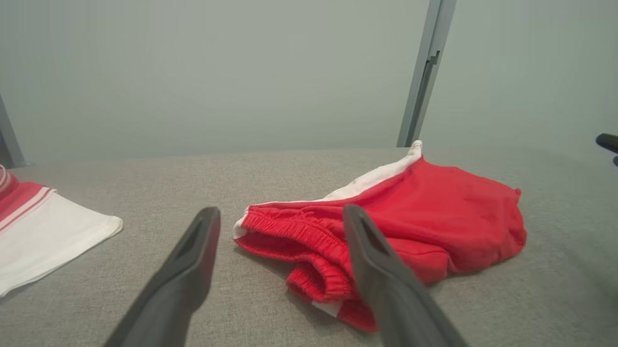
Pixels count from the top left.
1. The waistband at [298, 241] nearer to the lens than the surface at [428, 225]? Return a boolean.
True
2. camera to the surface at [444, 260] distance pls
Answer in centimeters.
23.5
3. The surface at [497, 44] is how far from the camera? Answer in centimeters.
83.1
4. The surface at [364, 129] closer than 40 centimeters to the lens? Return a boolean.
False
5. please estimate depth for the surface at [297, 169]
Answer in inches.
16.7
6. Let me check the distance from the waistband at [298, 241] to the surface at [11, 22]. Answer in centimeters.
73.0
